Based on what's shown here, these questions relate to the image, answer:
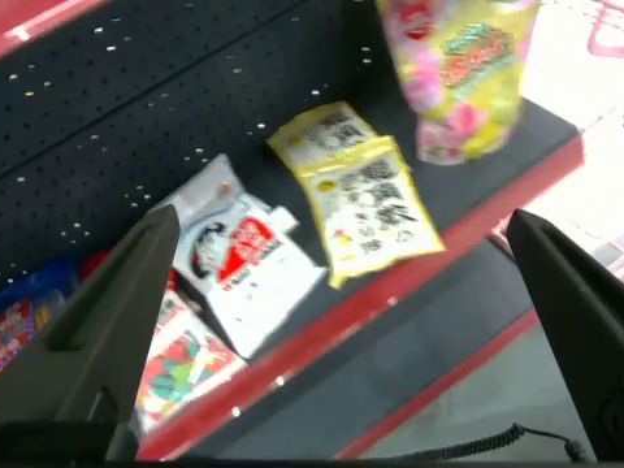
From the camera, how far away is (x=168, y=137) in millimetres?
575

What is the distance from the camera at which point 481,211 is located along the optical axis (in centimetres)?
52.8

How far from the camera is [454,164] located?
0.56 meters

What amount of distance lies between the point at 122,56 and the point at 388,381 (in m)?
0.68

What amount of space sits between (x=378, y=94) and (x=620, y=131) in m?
0.79

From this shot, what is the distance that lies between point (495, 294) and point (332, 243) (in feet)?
1.65

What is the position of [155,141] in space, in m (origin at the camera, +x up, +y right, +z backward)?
(0.122, -0.206, -0.568)

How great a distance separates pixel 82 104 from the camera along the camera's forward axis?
1.631 feet

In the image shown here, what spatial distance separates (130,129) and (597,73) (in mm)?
1027

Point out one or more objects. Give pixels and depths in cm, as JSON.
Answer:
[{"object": "flat yellow sachet", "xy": [373, 207], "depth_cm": 52.4}, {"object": "crinkled white bag", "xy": [245, 254], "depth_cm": 50.9}]

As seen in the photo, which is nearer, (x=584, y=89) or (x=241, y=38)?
(x=241, y=38)

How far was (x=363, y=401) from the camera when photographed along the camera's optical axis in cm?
80.1

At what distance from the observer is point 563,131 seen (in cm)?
55.8

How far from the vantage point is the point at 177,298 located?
49.0cm

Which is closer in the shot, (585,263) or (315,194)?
(585,263)

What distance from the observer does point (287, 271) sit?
501mm

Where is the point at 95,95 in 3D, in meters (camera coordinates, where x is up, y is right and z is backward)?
(0.159, -0.250, -0.499)

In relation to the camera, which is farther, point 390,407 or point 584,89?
point 584,89
